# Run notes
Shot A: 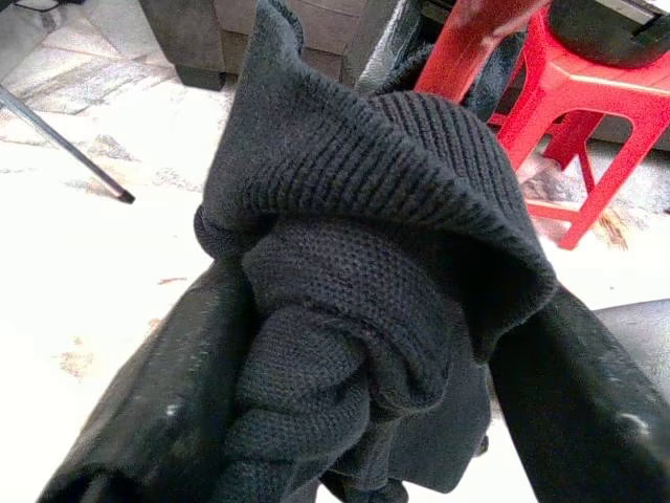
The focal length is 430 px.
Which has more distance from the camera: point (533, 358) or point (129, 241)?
point (129, 241)

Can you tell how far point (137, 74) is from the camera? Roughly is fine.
50 in

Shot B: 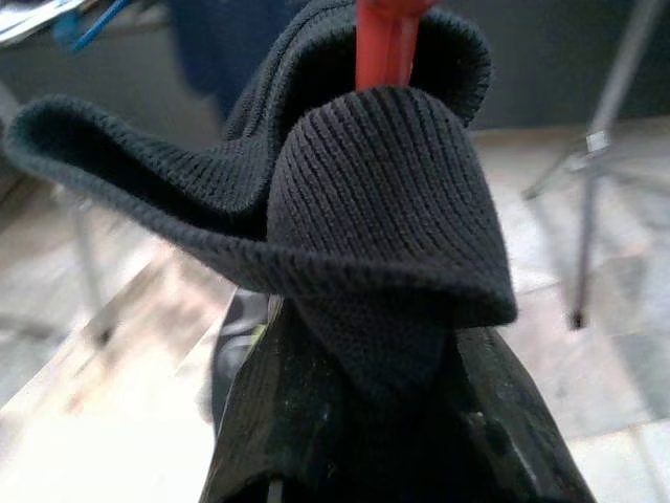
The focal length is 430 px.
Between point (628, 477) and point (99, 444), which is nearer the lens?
point (628, 477)

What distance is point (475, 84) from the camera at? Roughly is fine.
3 in

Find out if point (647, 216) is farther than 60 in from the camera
no

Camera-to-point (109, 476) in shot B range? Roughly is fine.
32 in

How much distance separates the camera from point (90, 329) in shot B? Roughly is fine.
41 in

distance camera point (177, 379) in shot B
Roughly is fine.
36 in

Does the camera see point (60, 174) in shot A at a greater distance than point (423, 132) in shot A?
yes

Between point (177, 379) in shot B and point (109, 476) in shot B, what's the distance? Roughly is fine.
8 in

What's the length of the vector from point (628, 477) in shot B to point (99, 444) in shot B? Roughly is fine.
39 in

